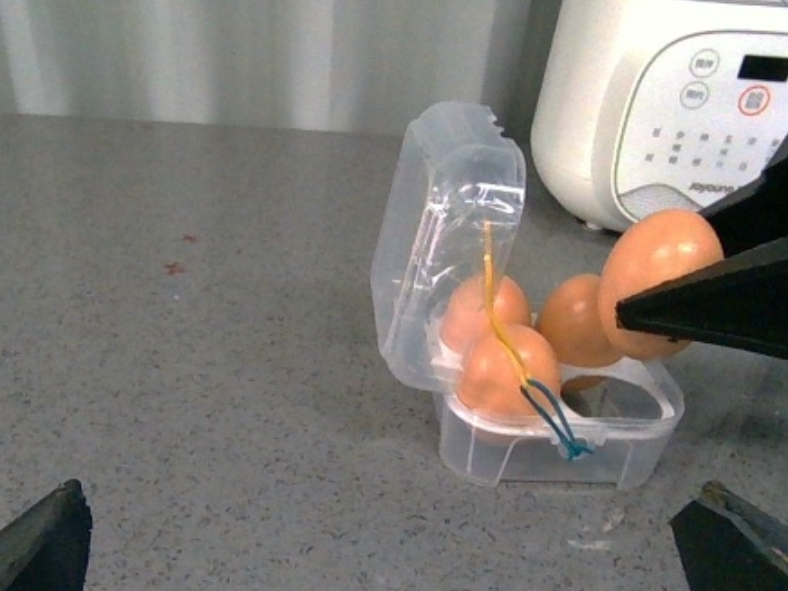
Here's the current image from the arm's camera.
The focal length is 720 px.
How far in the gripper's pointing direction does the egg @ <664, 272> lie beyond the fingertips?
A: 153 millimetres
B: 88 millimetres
A
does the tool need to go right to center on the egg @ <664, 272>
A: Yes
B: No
A
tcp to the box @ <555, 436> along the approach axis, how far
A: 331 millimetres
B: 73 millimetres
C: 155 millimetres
C
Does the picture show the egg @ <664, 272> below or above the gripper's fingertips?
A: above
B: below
A
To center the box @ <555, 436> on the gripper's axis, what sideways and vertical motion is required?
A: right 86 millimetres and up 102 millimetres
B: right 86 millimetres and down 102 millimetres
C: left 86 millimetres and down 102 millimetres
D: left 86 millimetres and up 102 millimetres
B
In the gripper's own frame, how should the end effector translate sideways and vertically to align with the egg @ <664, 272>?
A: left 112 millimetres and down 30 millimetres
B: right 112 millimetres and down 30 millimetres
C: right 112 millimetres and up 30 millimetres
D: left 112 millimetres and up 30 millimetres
B
